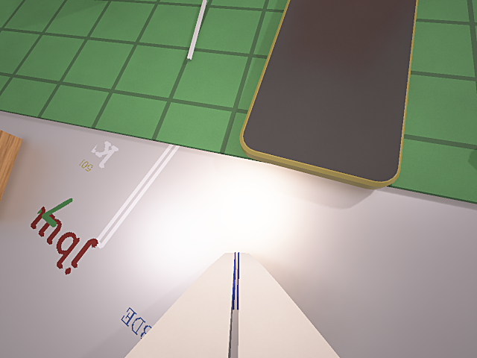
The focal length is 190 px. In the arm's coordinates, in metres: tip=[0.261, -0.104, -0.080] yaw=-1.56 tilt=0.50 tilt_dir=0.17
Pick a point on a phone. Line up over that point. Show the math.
Phone: pixel (335, 91)
Spot straight below the gripper: (237, 256)
Gap right in the image ≈ 0.052 m
Gap up in the image ≈ 0.082 m
Image right, in the arm's axes = (cos(yaw), sin(yaw)) = (cos(-1.56), sin(-1.56)) = (0.011, -1.000)
Image up, in the arm's axes = (-sin(yaw), cos(yaw)) = (1.000, 0.011)
Move = gap right × image right + gap up × image up = 0.052 × (0.011, -1.000) + 0.082 × (1.000, 0.011) = (0.083, -0.051) m
Target = tip + move = (0.261, -0.104) + (0.083, -0.051) = (0.344, -0.155) m
Distance to move = √(0.083² + (-0.051)²) = 0.097 m
Already lined up (within 0.02 m)? 0.097 ≥ 0.02, so no
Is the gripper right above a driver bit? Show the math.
Driver bit: pixel (196, 30)
Spot straight below the gripper: (237, 256)
Gap right in the image ≈ -0.029 m
Gap up in the image ≈ 0.143 m
Image right, in the arm's axes = (cos(yaw), sin(yaw)) = (cos(-1.56), sin(-1.56)) = (0.011, -1.000)
Image up, in the arm's axes = (-sin(yaw), cos(yaw)) = (1.000, 0.011)
Move = gap right × image right + gap up × image up = -0.029 × (0.011, -1.000) + 0.143 × (1.000, 0.011) = (0.143, 0.031) m
Target = tip + move = (0.261, -0.104) + (0.143, 0.031) = (0.404, -0.073) m
Distance to move = √(0.143² + 0.031²) = 0.146 m
Lined up (within 0.02 m)? 0.146 ≥ 0.02, so no
